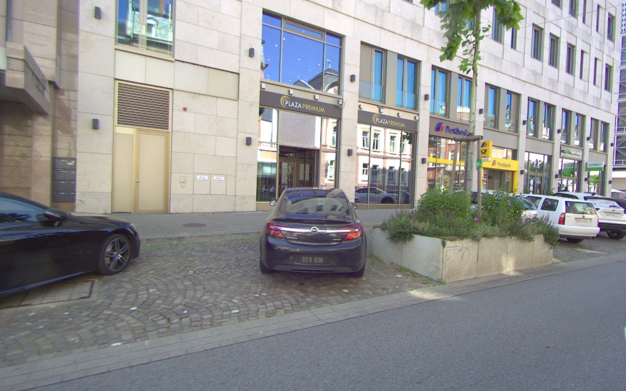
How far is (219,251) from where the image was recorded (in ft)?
23.4

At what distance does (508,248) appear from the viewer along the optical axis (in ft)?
22.6

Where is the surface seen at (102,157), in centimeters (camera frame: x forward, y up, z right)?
(1070, 117, -671)

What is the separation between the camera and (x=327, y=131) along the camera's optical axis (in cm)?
4331

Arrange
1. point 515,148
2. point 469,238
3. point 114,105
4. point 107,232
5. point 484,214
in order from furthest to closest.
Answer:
point 515,148
point 114,105
point 484,214
point 469,238
point 107,232

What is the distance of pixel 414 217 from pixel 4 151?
1190cm

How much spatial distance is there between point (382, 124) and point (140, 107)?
10.9 metres

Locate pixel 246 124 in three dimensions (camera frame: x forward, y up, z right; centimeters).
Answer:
(1303, 267, -259)

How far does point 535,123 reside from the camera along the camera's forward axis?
24176 mm

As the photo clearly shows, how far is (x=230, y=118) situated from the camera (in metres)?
12.8

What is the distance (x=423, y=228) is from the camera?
20.5 feet

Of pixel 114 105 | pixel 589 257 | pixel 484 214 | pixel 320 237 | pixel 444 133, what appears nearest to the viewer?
pixel 320 237

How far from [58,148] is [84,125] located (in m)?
1.16

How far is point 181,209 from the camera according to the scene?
12.0m

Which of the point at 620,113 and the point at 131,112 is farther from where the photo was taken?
the point at 620,113

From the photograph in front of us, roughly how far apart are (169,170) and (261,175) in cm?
2709

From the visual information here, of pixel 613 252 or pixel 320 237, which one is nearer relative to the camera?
pixel 320 237

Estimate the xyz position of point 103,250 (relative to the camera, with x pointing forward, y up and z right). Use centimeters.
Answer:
(539, -85, -335)

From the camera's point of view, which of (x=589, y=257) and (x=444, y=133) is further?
(x=444, y=133)

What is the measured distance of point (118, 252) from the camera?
5.73 m

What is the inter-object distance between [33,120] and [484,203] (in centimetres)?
1270

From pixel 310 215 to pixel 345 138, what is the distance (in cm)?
1094

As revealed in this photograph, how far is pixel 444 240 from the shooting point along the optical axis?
5870mm
